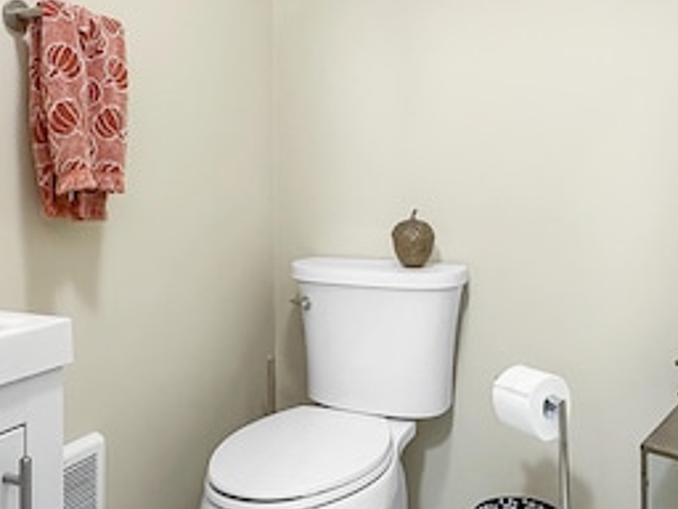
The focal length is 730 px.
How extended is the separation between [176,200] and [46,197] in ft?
1.42

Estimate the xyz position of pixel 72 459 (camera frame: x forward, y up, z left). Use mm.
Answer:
(1477, -378, 510)

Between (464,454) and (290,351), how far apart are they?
570 mm

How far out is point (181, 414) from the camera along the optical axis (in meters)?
1.83

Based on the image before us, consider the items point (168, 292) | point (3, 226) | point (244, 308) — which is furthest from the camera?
point (244, 308)

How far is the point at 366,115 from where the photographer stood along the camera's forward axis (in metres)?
2.02

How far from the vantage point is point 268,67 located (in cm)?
210

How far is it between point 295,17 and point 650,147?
1.04 metres

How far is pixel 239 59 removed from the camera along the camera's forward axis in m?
1.95

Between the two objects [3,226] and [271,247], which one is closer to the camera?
[3,226]

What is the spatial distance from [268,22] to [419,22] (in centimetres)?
46

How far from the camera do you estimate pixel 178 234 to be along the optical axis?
1771 millimetres

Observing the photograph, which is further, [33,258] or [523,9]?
[523,9]

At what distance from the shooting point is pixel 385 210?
6.65ft

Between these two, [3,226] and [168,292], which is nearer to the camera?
[3,226]

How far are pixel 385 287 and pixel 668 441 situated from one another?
0.67 metres

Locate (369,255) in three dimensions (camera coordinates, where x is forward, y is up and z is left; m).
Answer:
(2.06, 0.01, -0.08)

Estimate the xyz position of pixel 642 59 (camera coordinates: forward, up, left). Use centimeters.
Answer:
(173, 48, -74)

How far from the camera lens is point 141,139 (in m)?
1.62

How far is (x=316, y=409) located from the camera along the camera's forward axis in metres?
1.87

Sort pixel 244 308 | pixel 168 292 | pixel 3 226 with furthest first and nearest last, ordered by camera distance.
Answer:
pixel 244 308 → pixel 168 292 → pixel 3 226

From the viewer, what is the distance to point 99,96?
1.35 meters

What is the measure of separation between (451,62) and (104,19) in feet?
3.07
